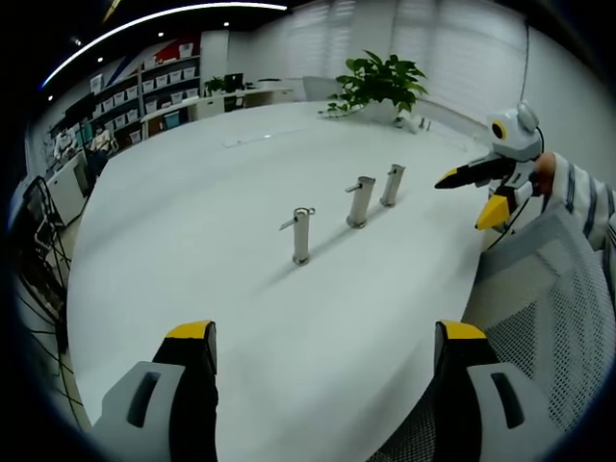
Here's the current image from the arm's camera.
**Question:** I wonder if the spot at pixel <384, 386> is further away from the camera than the spot at pixel <361, 295>. Write 1 for yes and 0 for no.
**Answer:** 0

**Question:** Can you tell me whether the spot at pixel <460, 153> or the spot at pixel <238, 190> is closer to the camera?
**Answer:** spot at pixel <238, 190>

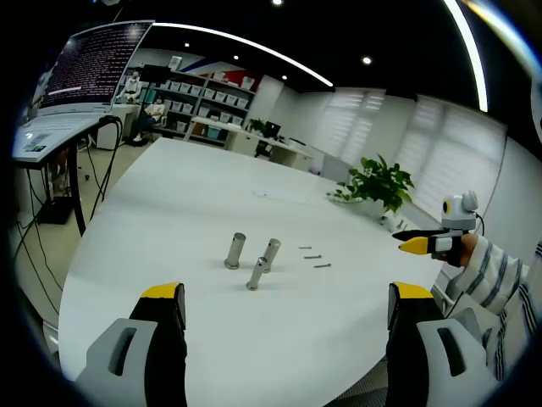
**Question:** I wonder if the spot at pixel <370, 297> is further away from the camera than the spot at pixel <380, 107>. Write 1 for yes and 0 for no.
**Answer:** 0

**Question:** Can you tell me whether the spot at pixel <334, 122> or the spot at pixel <226, 186> is closer to the camera?
**Answer:** spot at pixel <226, 186>

